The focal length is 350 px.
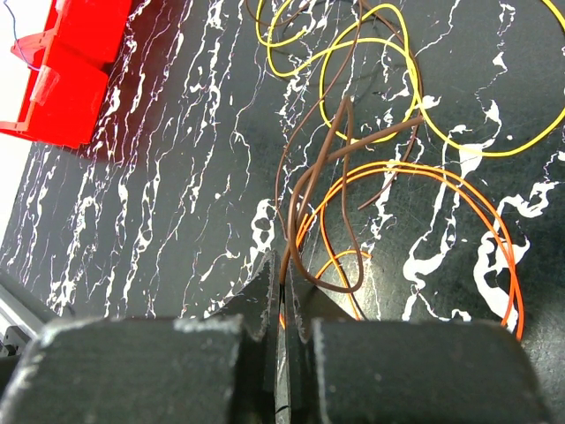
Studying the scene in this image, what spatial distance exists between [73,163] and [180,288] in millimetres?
300

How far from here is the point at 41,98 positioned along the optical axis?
0.404m

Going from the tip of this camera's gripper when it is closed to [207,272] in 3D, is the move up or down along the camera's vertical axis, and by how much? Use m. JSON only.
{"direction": "down", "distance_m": 0.032}

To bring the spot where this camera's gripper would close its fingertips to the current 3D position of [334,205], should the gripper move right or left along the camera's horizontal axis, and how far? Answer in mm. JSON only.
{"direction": "right", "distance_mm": 37}

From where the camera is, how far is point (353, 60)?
26.9 cm

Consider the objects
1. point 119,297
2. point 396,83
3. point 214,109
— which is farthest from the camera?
point 119,297

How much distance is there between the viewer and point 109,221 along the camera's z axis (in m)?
0.415

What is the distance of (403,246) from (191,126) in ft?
0.827

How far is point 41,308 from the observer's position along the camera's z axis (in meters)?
0.473

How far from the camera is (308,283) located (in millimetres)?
107

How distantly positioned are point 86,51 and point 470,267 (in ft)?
1.674

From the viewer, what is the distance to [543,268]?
18.2cm

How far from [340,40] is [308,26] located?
3.9 cm

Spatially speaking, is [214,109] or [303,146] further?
[214,109]

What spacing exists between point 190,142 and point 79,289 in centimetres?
24.1

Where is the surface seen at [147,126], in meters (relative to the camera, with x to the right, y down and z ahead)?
(-0.163, -0.105, 0.407)

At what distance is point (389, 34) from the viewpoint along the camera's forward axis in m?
0.256

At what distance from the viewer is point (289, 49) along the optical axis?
308mm

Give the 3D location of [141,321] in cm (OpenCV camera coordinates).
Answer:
(-1.5, 1.1, 3.5)

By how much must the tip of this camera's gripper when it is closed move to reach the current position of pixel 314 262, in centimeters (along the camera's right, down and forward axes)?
(2.3, 1.5, 10.7)

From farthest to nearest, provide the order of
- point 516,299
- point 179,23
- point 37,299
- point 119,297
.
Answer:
point 37,299
point 179,23
point 119,297
point 516,299

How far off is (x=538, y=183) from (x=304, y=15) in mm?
234

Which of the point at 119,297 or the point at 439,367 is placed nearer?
the point at 439,367

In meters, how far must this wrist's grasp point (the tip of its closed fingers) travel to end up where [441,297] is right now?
0.115

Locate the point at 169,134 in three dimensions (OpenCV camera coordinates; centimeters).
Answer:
(-12.9, -9.0, 38.1)

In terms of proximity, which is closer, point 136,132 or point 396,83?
point 396,83

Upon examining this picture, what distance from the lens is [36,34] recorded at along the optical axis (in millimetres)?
445
